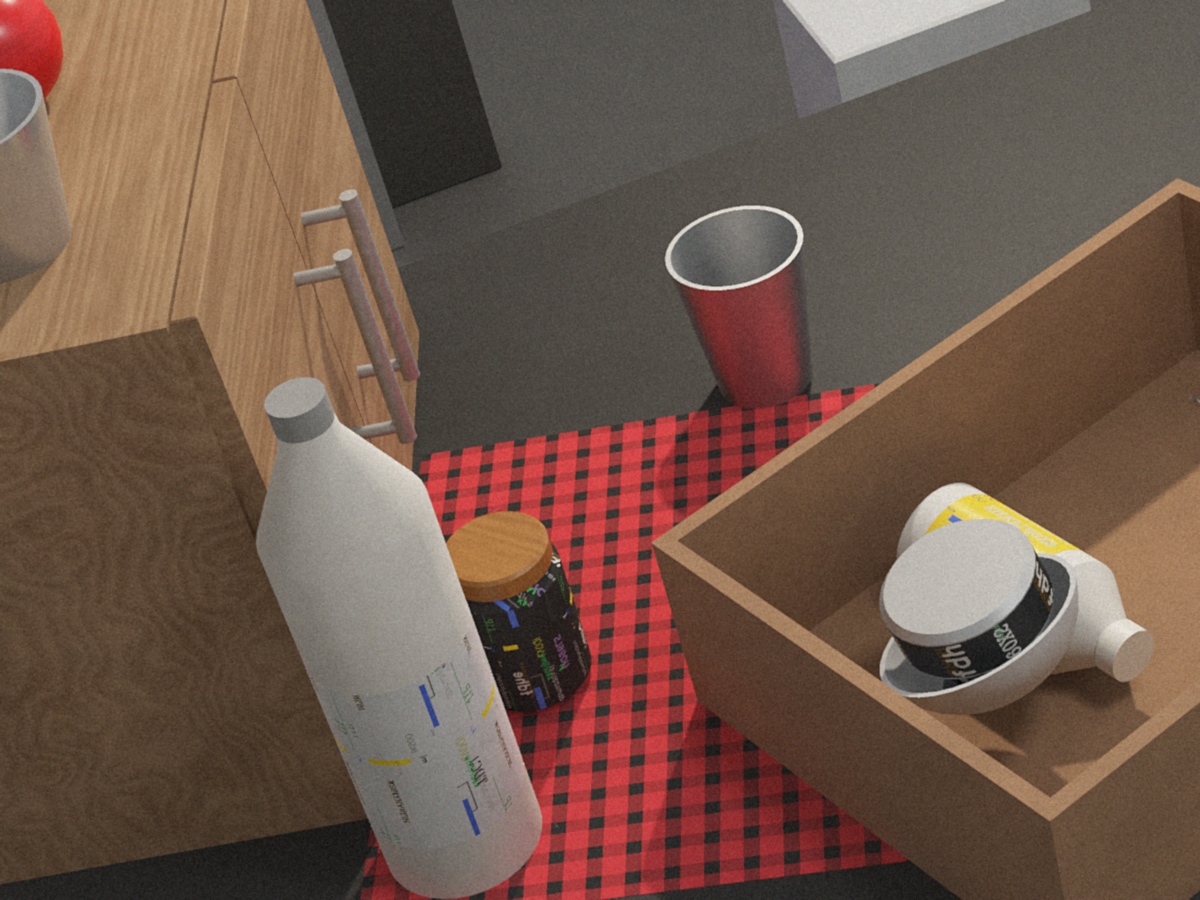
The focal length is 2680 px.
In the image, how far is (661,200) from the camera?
6.209 feet

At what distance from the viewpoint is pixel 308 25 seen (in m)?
1.662

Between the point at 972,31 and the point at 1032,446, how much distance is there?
54.68 inches

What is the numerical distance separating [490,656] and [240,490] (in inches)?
8.36

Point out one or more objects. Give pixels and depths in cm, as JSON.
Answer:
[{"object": "bottle", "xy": [393, 653], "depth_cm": 131.5}, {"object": "can", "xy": [966, 598], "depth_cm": 134.9}]

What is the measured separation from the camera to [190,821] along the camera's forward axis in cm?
148.4

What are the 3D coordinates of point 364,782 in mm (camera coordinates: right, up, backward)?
(-122, -172, -1385)

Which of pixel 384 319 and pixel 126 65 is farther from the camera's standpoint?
pixel 384 319

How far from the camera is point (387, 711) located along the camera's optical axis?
1.337 metres

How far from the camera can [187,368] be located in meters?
1.296

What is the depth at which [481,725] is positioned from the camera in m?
1.372

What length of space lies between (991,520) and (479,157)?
2.226 m

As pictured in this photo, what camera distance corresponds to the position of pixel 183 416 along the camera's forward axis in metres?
1.307

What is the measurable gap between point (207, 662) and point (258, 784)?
0.094 meters

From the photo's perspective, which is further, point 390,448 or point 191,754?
point 390,448

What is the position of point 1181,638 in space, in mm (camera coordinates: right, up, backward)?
(314, -102, -1444)

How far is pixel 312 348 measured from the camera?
1503mm

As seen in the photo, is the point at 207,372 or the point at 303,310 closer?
the point at 207,372
